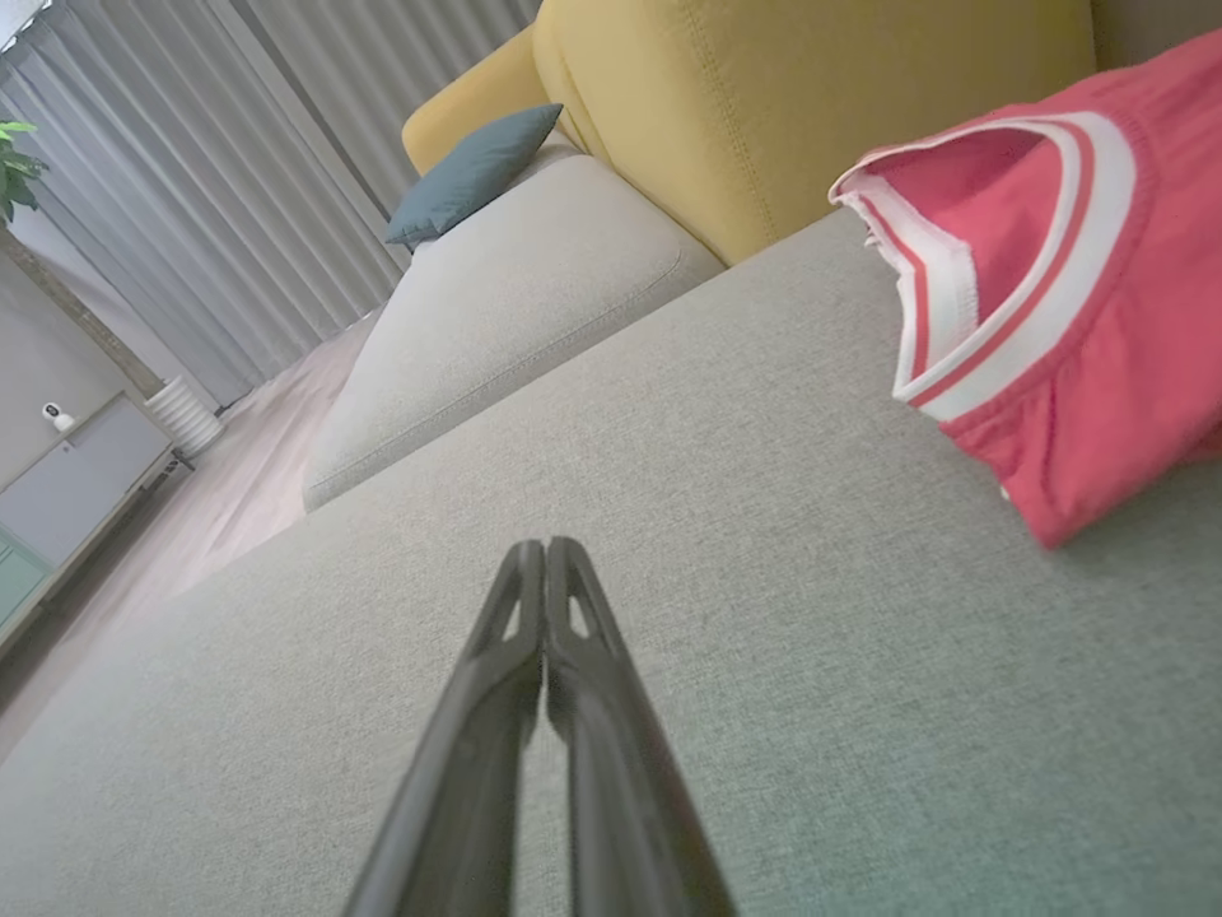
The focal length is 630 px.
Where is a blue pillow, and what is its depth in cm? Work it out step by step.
Location: (489, 157)
Endpoints: (399, 243), (548, 104)
Span in pixels = √((548 − 399)² + (243 − 104)²) = 204 px
Physical span ≈ 55.1 cm
Distance from the camera = focal length × physical span ÷ span in pixels = 630 × 55.1 ÷ 204 = 170.2 cm
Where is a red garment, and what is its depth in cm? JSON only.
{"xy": [1111, 227], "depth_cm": 16.7}
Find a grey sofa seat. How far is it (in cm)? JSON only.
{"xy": [998, 727], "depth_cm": 15.3}
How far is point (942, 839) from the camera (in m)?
0.14
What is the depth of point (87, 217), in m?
3.48
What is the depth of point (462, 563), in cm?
31.9
